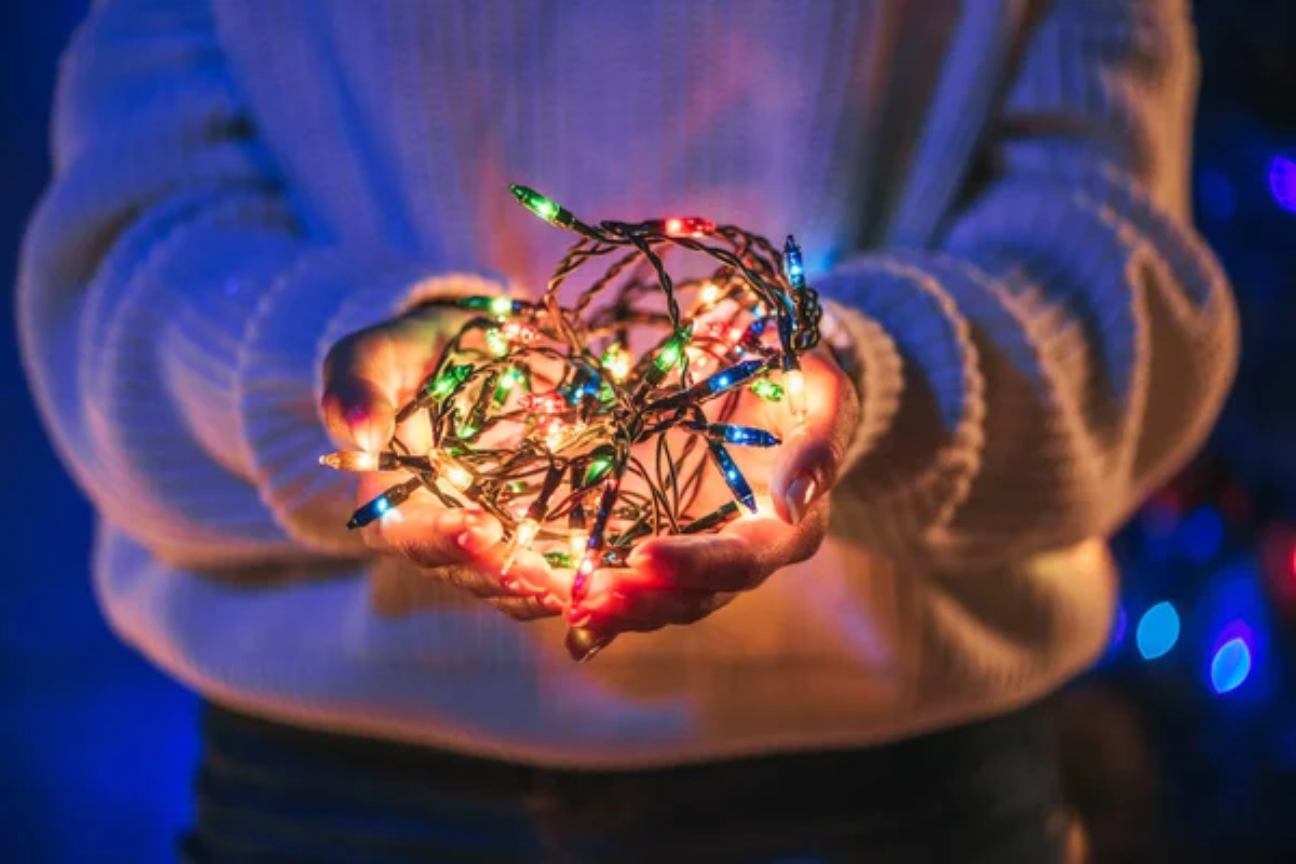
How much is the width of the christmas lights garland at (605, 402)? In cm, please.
I'd estimate 19.5 cm.
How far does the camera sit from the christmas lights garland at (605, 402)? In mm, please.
Somewhere near 770 mm.
